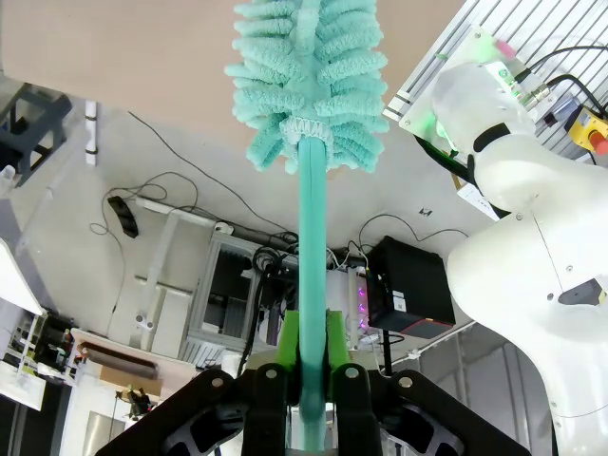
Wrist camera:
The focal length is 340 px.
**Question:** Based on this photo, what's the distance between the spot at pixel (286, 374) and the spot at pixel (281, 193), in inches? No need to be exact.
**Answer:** Around 67 inches.

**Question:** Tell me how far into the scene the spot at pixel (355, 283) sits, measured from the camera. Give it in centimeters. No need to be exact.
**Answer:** Around 214 centimeters.

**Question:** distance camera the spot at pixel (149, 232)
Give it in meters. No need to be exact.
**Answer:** Around 2.10 meters.

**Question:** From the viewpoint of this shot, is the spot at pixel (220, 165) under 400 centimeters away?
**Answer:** Yes.

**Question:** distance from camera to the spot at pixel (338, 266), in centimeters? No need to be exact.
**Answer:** Around 213 centimeters.

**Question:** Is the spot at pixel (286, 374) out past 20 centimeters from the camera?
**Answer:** No.

